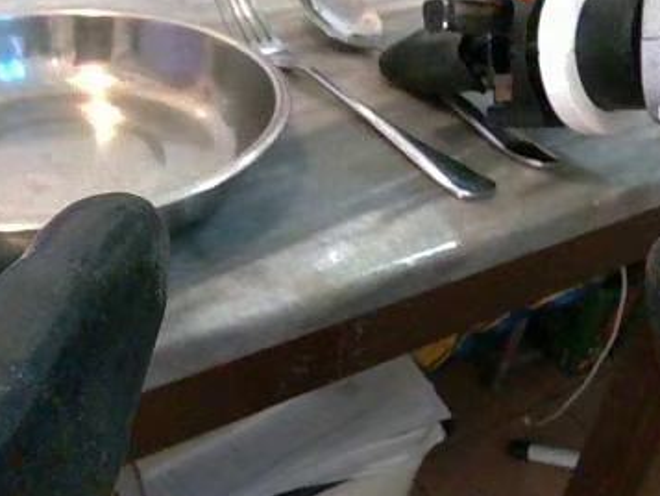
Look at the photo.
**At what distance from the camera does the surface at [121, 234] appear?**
8.7 centimetres

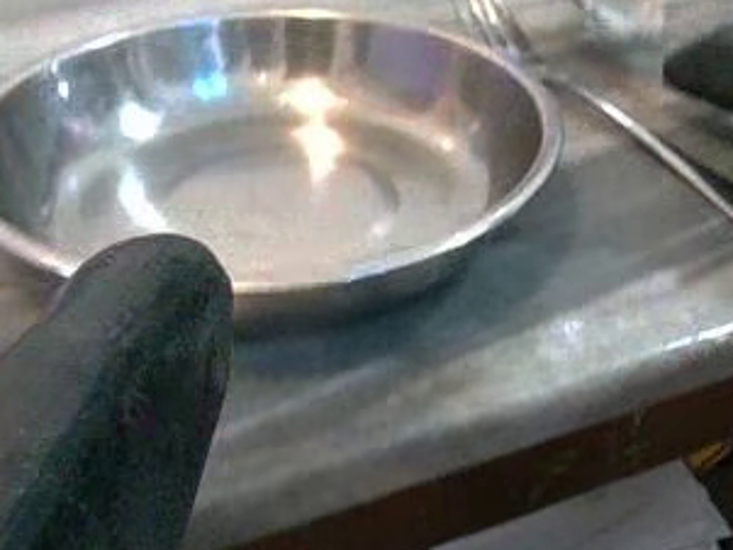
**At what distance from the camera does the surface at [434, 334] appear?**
23.8 centimetres

